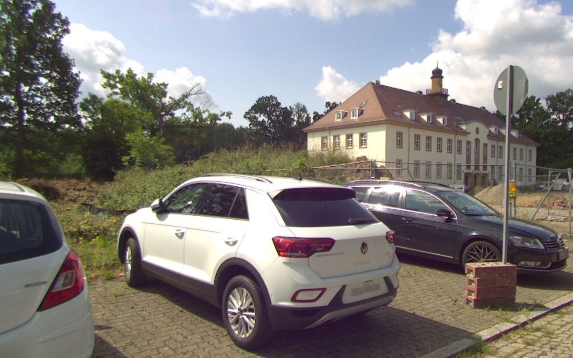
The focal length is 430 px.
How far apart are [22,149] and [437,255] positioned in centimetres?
5778

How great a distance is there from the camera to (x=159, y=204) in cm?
527

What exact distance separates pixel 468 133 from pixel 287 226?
74.2m

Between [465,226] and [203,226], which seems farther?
[465,226]

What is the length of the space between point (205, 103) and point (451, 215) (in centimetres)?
5795

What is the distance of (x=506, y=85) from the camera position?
222 inches

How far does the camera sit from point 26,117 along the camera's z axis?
51.5 m

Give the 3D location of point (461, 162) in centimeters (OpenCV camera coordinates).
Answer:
(2857, -259, 7051)

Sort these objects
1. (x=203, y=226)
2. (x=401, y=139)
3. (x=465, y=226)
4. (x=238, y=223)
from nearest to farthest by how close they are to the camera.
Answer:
(x=238, y=223)
(x=203, y=226)
(x=465, y=226)
(x=401, y=139)

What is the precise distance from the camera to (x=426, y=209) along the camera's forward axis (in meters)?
8.97

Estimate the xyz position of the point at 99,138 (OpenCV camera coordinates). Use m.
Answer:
(-22.00, -4.63, 51.70)

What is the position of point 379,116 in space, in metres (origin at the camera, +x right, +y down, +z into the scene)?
(12.84, -8.32, 59.71)

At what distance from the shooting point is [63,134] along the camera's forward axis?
161ft

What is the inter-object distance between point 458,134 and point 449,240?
6781 centimetres

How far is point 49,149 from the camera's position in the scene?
157 ft

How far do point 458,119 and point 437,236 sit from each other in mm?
73488

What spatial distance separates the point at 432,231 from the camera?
7592mm

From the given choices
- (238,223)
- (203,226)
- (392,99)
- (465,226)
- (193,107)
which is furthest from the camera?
(193,107)

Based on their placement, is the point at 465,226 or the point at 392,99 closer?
the point at 465,226

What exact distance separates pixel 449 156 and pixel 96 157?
50878mm

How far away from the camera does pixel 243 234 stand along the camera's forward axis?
13.4 ft

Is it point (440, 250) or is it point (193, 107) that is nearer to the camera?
point (440, 250)

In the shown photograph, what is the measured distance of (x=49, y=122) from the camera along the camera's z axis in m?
48.6
